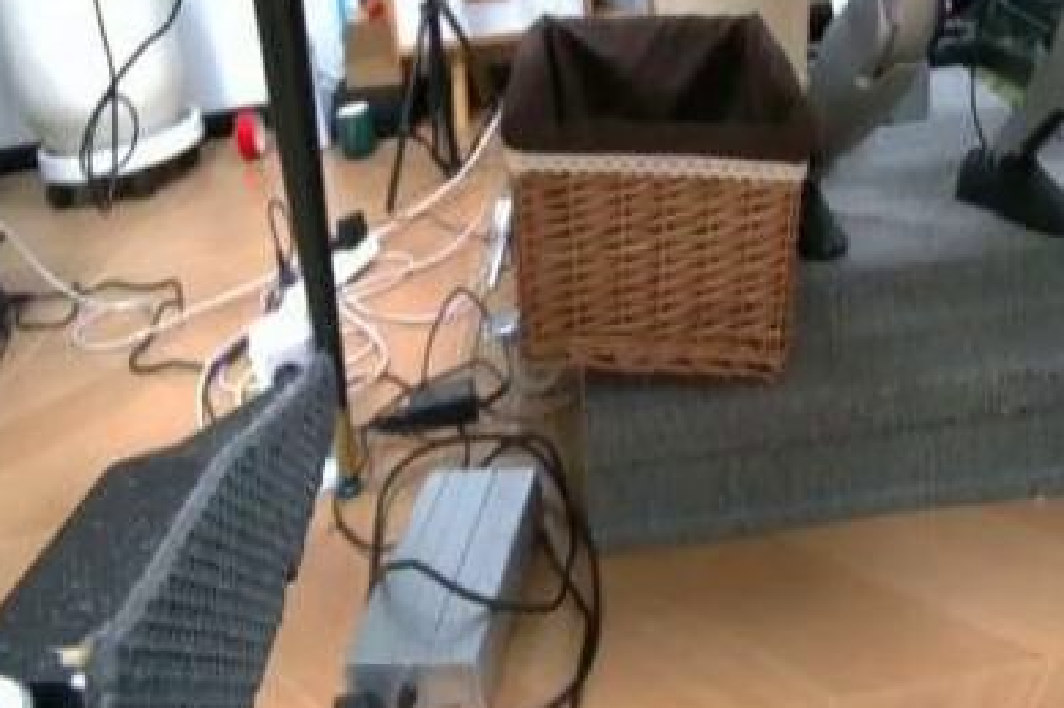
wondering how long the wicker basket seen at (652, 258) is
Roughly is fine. Roughly 293 millimeters
